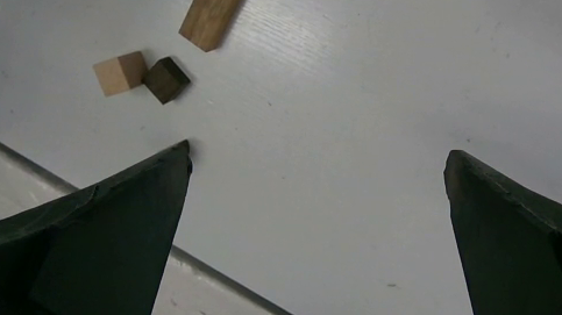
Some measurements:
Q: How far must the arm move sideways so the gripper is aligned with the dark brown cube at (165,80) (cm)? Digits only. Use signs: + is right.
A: -13.9
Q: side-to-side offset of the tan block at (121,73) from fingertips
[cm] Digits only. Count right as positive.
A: -17.5
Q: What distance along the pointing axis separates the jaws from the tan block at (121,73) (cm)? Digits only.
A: 18.3
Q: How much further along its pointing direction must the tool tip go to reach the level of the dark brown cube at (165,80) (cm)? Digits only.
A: 18.3
